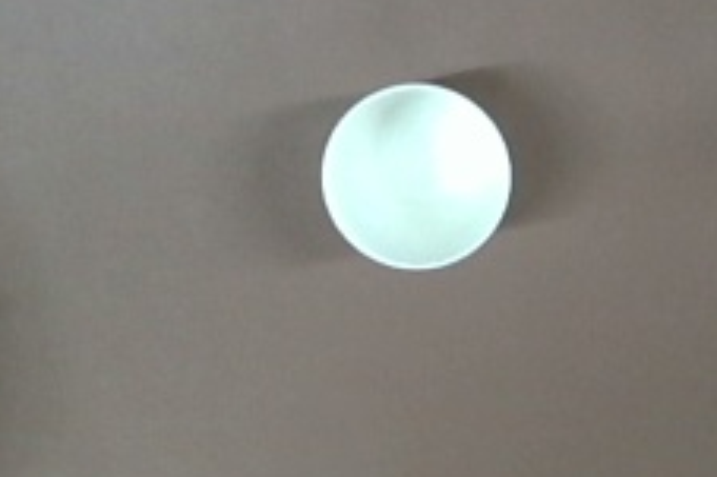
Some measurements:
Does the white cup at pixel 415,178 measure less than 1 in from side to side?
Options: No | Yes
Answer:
No
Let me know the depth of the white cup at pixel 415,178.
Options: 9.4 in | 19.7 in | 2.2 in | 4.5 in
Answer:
19.7 in
